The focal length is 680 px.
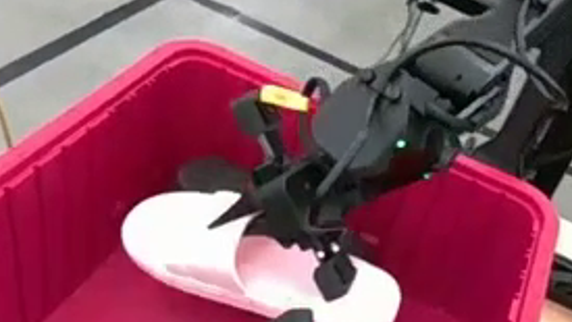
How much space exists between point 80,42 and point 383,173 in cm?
232.3

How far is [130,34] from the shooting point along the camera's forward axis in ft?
9.006

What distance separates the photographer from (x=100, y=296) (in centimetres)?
72.3

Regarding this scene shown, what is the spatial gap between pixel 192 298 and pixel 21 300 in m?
0.170

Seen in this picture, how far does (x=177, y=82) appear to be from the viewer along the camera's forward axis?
28.85 inches

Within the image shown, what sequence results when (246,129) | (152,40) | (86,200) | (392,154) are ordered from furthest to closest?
(152,40)
(86,200)
(246,129)
(392,154)

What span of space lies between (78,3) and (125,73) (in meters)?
2.309

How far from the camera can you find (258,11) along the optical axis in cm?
307.3

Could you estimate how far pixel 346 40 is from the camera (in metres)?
3.036

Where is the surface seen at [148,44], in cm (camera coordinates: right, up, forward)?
(-50.1, 43.4, 270.8)

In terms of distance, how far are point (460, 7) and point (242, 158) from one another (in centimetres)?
66.6

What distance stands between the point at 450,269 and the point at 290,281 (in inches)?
8.88

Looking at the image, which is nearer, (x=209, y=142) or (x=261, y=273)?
(x=261, y=273)

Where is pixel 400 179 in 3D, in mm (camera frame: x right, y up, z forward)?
(87, -14, 506)

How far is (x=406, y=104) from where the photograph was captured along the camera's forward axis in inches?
18.29

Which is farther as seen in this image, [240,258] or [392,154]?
[240,258]

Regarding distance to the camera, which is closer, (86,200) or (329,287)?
(329,287)

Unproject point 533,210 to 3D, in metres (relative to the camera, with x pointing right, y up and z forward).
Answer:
(0.246, -0.049, 0.640)

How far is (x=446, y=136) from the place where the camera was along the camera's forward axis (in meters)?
0.495

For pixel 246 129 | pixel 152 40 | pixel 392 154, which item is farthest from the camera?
pixel 152 40

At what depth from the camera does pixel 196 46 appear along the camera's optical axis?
739 millimetres

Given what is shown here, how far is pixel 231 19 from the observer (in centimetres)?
298.1

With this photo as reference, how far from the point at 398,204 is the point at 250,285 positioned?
205 mm
